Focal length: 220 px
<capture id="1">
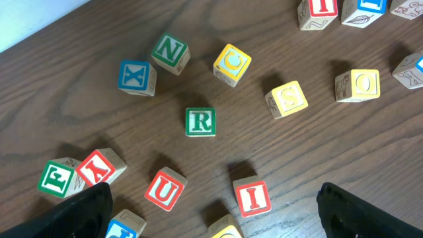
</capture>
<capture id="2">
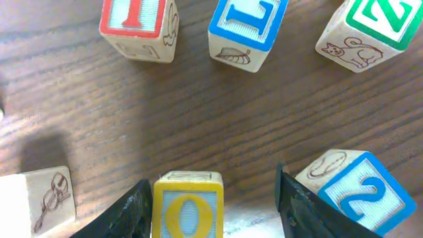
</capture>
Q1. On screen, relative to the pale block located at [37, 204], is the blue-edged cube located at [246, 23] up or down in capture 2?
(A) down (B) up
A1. B

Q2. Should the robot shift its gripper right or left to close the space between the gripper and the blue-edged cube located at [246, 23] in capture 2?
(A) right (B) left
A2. A

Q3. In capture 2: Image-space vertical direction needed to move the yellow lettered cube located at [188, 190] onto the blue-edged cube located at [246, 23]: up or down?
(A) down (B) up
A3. B

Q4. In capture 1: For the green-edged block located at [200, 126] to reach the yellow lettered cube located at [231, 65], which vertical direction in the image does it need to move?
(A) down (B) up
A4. B

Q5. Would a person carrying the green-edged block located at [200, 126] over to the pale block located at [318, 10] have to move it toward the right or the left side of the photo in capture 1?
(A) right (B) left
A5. A

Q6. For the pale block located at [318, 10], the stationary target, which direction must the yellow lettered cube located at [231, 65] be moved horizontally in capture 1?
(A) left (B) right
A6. B

